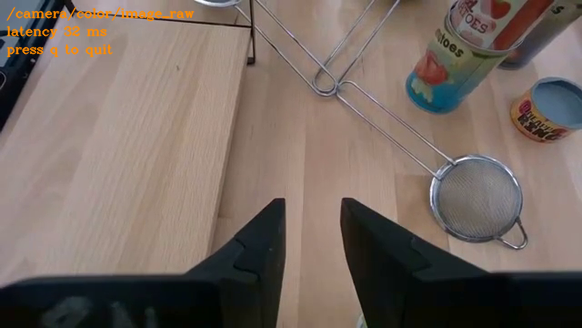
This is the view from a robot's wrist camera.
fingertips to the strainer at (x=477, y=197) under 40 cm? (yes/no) Yes
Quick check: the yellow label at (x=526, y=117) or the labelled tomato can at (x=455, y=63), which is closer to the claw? The labelled tomato can
